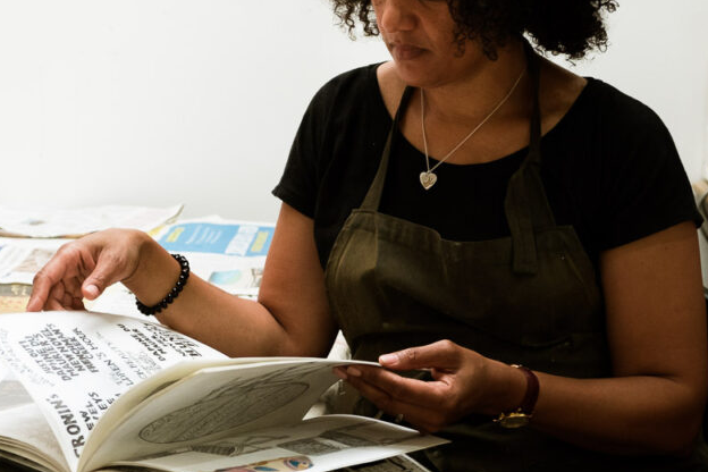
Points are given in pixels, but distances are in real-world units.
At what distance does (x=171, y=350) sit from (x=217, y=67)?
151 cm

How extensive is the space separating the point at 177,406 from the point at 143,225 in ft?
4.52

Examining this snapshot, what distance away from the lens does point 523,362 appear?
1297 millimetres

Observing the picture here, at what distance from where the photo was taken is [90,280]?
1.14m

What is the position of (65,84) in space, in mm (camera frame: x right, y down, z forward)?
(-689, -362, 2515)

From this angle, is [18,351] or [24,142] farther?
[24,142]

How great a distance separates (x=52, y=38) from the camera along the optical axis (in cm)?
249

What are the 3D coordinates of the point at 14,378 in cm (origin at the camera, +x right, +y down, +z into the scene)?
(-40, 17, 125)

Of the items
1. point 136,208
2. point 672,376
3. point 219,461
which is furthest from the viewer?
point 136,208

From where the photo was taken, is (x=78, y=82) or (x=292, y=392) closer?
(x=292, y=392)

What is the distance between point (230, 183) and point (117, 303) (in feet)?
2.75

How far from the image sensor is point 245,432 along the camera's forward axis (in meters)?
1.02

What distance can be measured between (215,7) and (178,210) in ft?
1.62

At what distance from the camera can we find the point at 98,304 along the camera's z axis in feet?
5.73

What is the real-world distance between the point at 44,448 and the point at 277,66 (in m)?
1.65

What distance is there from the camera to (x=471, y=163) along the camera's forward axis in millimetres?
1342

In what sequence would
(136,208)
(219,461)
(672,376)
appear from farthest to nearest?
(136,208)
(672,376)
(219,461)

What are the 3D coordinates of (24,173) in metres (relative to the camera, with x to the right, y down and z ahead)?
(-0.80, -0.15, 2.58)

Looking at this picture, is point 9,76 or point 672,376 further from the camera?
point 9,76

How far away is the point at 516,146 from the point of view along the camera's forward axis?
4.38 ft

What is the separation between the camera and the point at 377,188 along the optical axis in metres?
1.35

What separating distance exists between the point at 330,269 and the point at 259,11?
1238 millimetres

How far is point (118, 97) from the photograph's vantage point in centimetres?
251
